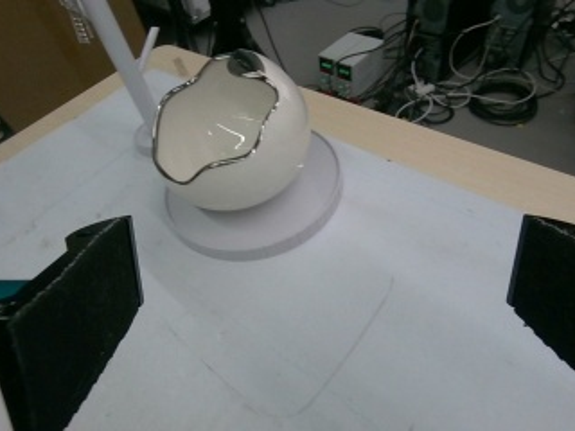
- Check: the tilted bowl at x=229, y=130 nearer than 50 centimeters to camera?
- yes
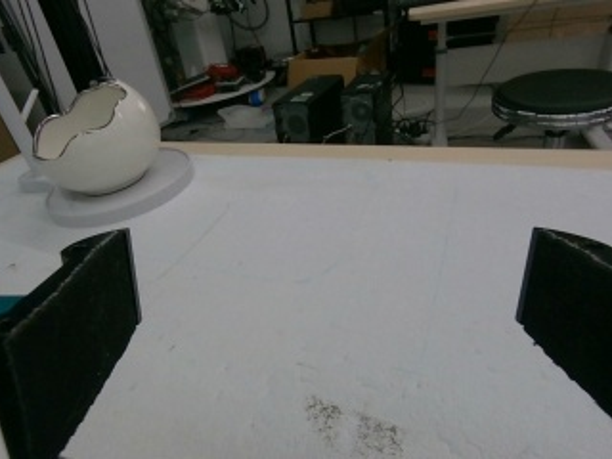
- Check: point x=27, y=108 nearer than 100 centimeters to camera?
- yes
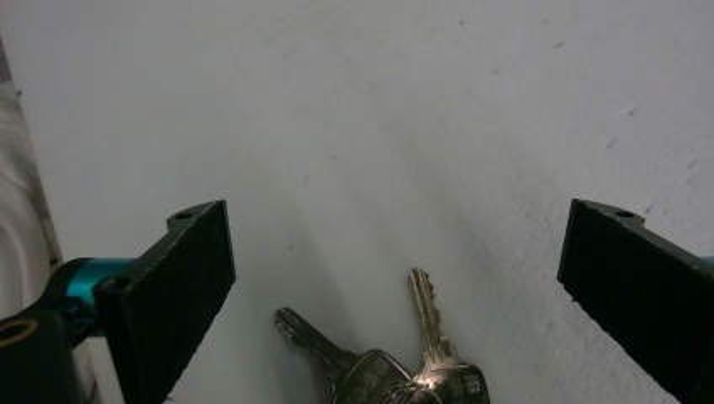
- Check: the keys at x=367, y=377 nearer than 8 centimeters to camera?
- no
